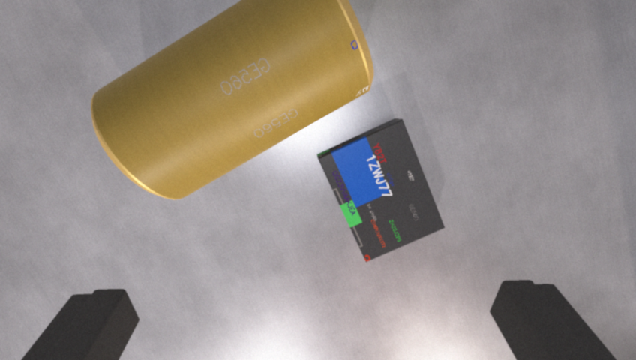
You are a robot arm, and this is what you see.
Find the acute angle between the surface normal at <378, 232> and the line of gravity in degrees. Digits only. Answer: 0
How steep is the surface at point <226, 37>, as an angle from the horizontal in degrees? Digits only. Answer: 27
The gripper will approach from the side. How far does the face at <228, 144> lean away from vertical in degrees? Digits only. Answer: 49
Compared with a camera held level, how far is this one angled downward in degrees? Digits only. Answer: 77
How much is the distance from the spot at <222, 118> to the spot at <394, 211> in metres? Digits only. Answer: 0.12
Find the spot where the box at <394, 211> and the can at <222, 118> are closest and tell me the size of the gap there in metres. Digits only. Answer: 0.02
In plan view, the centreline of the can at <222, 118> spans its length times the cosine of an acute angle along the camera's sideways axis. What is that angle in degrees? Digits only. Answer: 29
